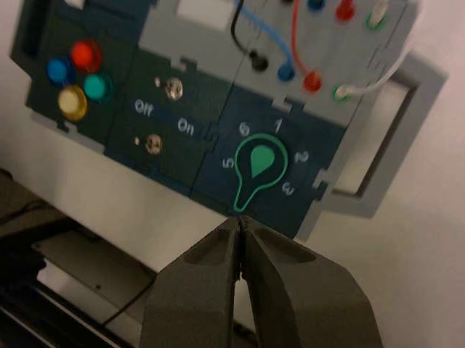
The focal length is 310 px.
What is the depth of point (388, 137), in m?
0.239
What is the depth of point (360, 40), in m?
0.234
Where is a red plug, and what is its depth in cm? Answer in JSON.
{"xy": [344, 17], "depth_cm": 23.5}
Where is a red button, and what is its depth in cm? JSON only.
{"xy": [86, 54], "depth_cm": 29.4}
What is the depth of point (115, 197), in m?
0.413
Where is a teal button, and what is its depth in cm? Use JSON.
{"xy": [98, 85], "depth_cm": 29.4}
